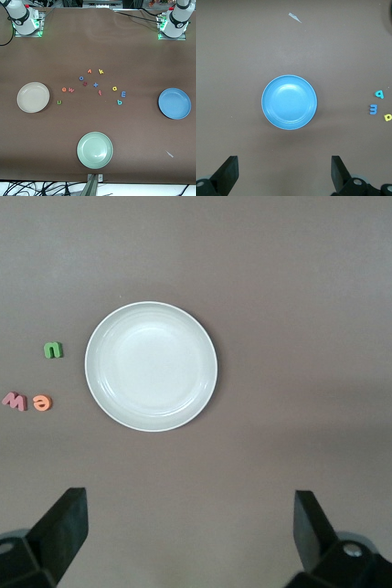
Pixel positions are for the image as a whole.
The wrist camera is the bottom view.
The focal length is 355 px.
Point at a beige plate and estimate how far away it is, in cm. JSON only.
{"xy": [151, 366], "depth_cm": 55.3}
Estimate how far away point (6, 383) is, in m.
0.561
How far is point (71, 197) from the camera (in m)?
0.511
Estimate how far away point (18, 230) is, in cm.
52.0
